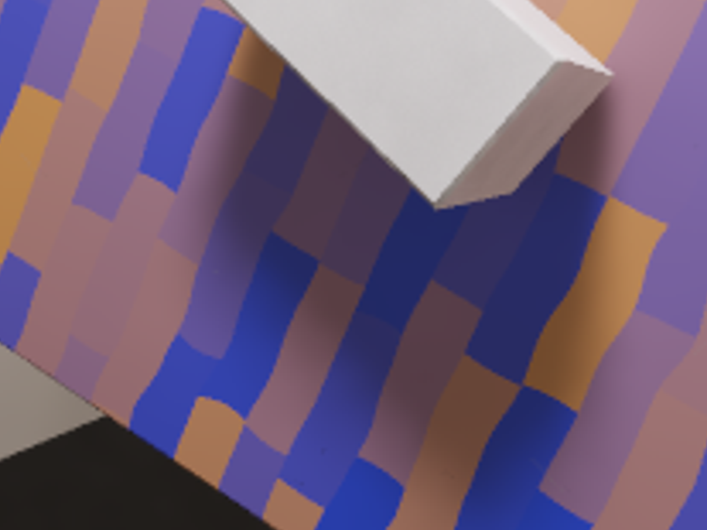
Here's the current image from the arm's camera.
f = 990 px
Question: Does the camera see the spot at <602, 336> at a greater distance than the spot at <561, 73>? True or false?
Answer: true

Question: Looking at this photo, what's the depth of the spot at <599, 347> in millimetres?
Answer: 311 millimetres

Question: What's the 3D distance the spot at <295, 80> to the spot at <599, 347> in millimetres?
Answer: 137 millimetres

Question: how far is it the spot at <561, 73> to the spot at <602, 336>
In millimetres, please.
Answer: 105 millimetres

Question: What depth does the camera see the spot at <295, 80> at in millimetres?
Answer: 342 millimetres

